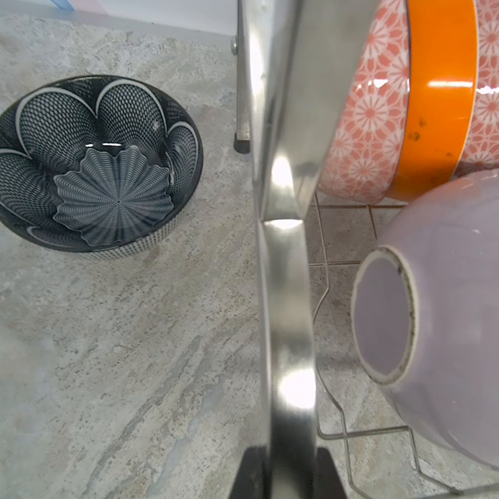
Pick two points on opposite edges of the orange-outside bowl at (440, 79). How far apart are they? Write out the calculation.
Actual size ~ 2.8 cm
Edge pixels: (409, 73), (476, 77)
Apparent size = sqrt((476 - 409)**2 + (77 - 73)**2) = 67 px
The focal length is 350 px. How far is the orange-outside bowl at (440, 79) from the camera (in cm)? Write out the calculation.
Depth = focal length * actual size / apparent size = 350 * 2.8 / 67 = 14.6 cm
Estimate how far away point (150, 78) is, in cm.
30.4
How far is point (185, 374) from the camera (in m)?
0.21
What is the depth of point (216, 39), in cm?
34.4
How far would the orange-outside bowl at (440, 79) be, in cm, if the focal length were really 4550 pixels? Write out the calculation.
Depth = focal length * actual size / apparent size = 4550 * 2.8 / 67 = 190.1 cm
